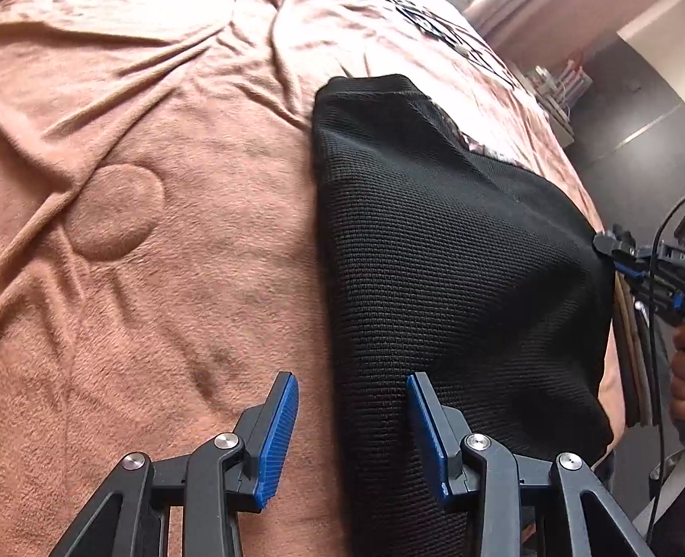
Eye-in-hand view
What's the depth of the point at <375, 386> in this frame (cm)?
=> Close to 10.6 cm.
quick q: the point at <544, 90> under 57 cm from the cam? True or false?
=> false
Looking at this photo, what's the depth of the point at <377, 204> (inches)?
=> The depth is 5.5 in.
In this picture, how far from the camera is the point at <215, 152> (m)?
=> Somewhere near 0.149 m.
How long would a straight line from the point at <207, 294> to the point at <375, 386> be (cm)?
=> 7.4 cm or so.
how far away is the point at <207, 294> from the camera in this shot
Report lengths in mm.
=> It's 121 mm away.
